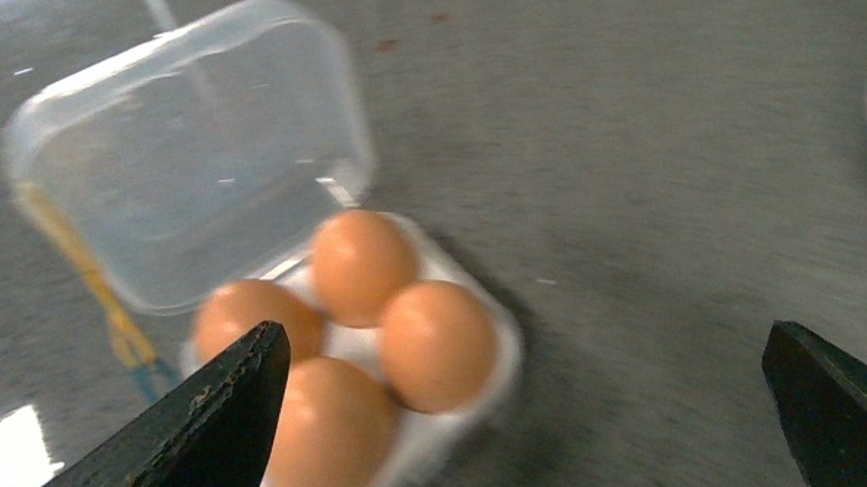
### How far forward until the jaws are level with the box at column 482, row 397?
About 61 mm.

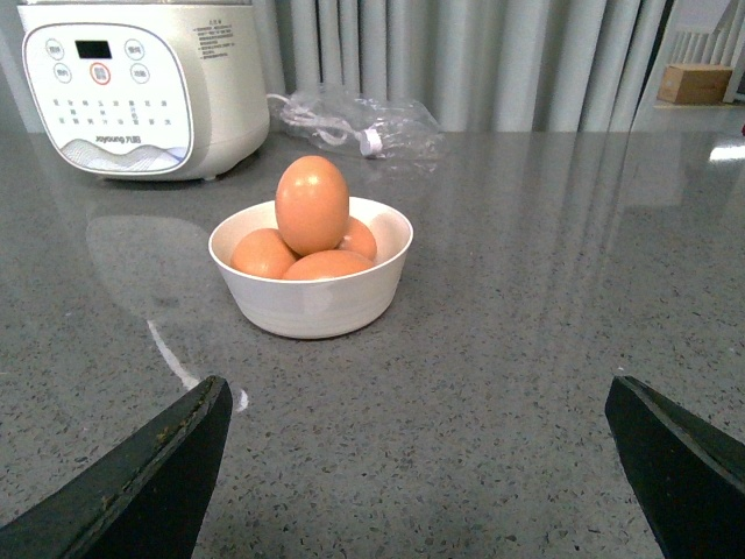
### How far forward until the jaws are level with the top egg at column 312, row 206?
About 162 mm.

